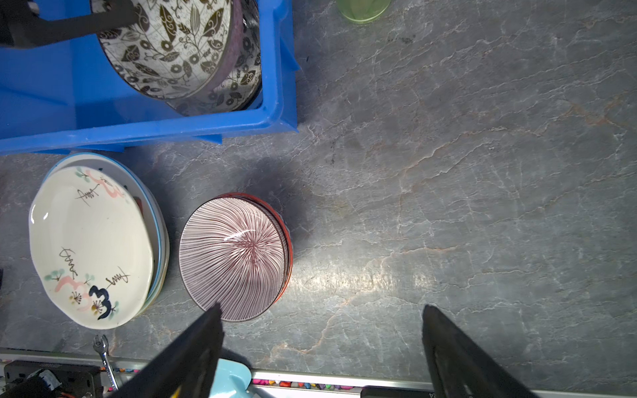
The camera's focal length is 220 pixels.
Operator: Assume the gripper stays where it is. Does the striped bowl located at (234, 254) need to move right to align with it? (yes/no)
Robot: yes
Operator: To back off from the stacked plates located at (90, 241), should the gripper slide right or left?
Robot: right
